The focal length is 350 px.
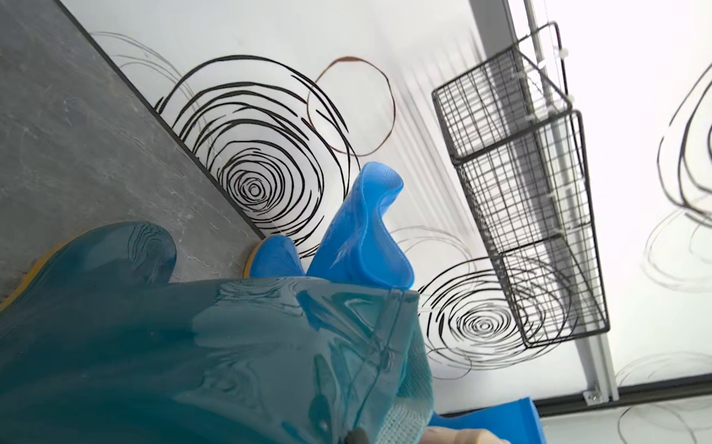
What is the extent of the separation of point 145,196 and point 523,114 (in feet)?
1.42

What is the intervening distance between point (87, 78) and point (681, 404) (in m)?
1.14

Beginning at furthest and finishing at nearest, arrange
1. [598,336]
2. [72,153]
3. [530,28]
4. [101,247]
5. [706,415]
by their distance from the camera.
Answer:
[706,415] > [598,336] > [530,28] > [72,153] > [101,247]

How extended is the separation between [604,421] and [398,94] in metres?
0.81

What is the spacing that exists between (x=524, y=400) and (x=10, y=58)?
2.660 feet

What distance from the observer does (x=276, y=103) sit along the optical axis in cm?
46.4

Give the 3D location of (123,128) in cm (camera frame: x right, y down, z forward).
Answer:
(-26.0, -9.7, 37.9)

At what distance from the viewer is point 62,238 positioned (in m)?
0.28

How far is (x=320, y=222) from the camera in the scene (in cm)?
57.1

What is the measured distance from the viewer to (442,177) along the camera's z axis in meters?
0.52

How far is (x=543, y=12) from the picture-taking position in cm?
35.1

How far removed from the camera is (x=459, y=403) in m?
0.87

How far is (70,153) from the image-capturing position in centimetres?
31.7

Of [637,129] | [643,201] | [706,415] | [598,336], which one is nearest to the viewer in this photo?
[637,129]

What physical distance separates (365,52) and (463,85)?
0.12 meters

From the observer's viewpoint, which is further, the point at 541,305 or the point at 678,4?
the point at 541,305

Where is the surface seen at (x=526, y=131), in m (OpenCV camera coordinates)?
(0.121, -0.059, 0.258)

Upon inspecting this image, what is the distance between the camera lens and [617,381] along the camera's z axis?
76.3 cm

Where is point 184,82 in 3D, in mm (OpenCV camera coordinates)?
(-222, -168, 447)

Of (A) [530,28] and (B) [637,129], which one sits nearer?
(A) [530,28]

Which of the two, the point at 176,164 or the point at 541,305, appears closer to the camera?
the point at 176,164

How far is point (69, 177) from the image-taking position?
30.9 cm

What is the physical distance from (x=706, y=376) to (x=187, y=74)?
107.1 cm
